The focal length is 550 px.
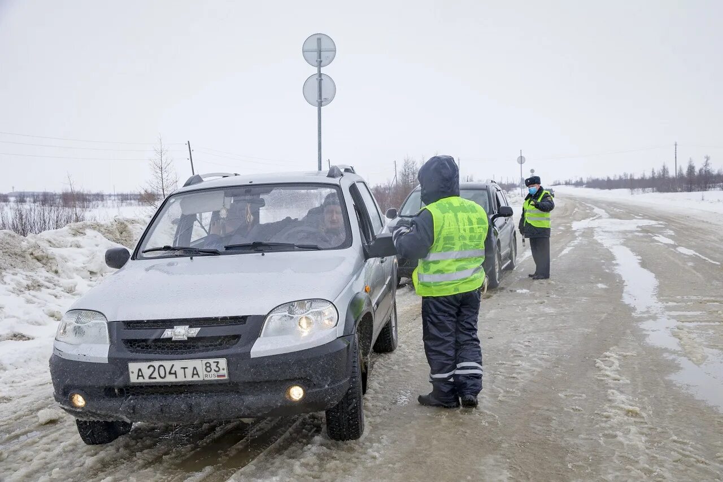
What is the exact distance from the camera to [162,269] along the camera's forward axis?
12.2 feet

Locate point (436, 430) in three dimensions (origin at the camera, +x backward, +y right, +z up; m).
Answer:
(-3.68, 0.50, -1.26)

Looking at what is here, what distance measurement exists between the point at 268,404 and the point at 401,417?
1.26m

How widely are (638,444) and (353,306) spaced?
190 cm

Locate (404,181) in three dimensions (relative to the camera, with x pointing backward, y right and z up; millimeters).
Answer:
(-35094, 2704, 3761)

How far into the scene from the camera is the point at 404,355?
17.8 feet

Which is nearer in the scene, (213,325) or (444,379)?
(213,325)

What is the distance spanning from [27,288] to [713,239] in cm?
1449

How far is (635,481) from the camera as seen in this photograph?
289 cm

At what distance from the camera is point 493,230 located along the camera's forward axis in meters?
8.47

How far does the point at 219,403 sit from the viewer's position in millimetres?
2967

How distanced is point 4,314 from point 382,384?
499 centimetres

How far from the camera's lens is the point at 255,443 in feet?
11.5

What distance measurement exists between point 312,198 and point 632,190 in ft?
263

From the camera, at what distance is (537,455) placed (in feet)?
10.7

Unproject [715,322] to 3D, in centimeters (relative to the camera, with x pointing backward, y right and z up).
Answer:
(-614, 393, -91)

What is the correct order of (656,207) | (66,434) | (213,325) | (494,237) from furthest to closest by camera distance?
(656,207)
(494,237)
(66,434)
(213,325)

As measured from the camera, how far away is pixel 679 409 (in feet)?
12.7

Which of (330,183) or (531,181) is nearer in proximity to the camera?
(330,183)

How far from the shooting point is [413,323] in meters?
6.79

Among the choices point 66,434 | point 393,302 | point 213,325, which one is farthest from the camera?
point 393,302

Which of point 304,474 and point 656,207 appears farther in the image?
point 656,207

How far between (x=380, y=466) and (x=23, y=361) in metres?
4.15
